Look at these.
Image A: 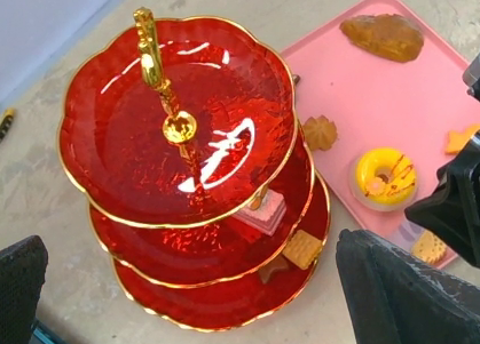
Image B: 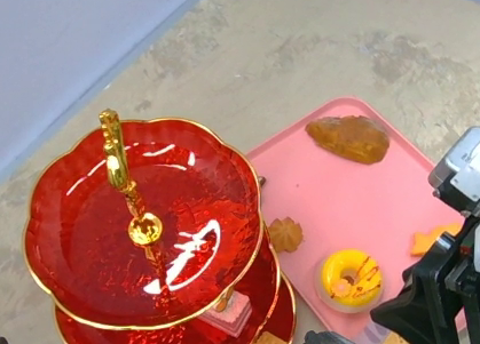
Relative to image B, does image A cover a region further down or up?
down
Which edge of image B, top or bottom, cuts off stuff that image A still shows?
bottom
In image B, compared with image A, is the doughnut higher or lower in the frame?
lower
